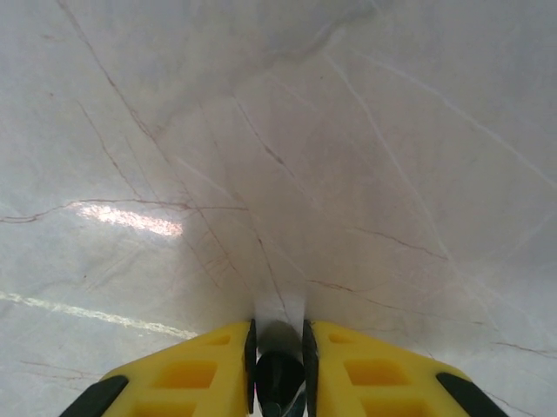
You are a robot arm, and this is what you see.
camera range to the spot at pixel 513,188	7.2 centimeters
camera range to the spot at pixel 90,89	6.7 centimeters
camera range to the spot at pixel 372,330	9.1 centimeters
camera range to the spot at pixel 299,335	9.2 centimeters
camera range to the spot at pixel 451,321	8.9 centimeters
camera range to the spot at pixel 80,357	9.9 centimeters
